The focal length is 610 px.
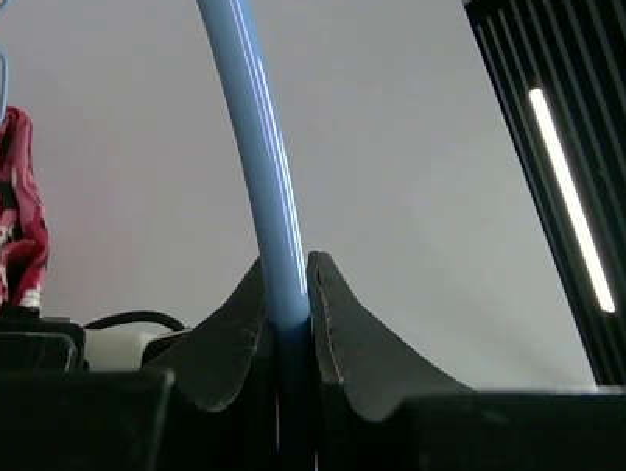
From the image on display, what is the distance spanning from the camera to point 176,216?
0.927 metres

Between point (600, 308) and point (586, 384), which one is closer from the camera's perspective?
point (586, 384)

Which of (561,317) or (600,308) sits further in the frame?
(600,308)

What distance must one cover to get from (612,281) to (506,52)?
125.9 cm

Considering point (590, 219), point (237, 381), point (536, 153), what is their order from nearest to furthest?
point (237, 381) → point (590, 219) → point (536, 153)

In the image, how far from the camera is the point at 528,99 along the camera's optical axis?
309.4cm

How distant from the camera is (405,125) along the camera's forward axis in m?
0.947

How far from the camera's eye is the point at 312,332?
10.3 cm

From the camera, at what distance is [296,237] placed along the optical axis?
0.323 feet

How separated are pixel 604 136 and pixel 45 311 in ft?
8.141

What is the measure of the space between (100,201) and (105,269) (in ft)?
0.336

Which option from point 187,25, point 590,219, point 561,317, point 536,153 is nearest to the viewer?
point 187,25

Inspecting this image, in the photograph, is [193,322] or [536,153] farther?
[536,153]

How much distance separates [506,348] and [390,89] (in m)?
0.445

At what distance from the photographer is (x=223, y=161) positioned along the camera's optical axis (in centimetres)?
92.8

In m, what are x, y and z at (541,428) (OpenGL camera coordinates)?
(0.012, -0.010, -0.033)

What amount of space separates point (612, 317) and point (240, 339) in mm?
3348

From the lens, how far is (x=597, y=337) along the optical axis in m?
3.267

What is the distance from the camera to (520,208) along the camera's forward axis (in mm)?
970

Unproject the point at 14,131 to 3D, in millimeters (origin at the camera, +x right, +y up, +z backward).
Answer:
(-372, 128, -732)

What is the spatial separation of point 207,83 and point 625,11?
6.393 ft

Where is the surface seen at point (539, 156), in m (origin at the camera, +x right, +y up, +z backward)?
(1.187, 0.416, -3.205)

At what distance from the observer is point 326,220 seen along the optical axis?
94.7 cm
